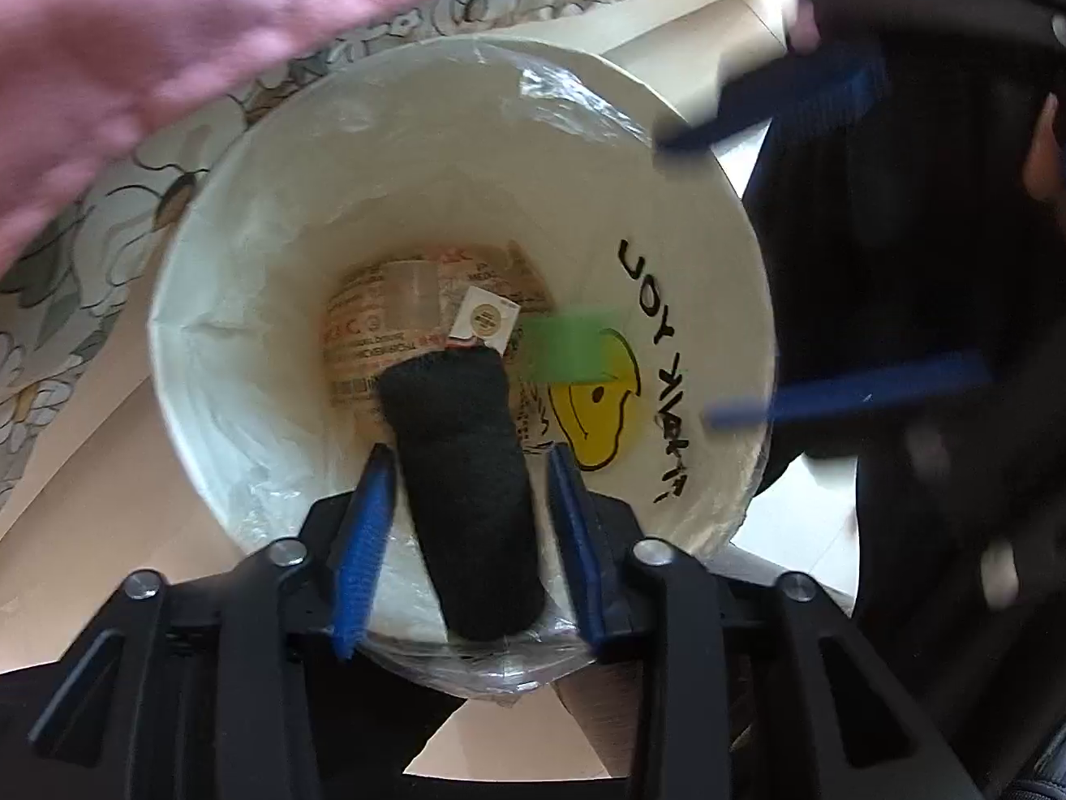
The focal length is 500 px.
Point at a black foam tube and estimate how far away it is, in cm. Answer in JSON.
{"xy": [445, 407], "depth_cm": 9.5}
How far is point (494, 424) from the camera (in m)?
0.097
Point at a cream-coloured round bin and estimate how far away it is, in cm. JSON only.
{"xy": [274, 228], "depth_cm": 22.2}
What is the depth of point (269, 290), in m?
0.253
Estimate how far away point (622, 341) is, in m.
0.317
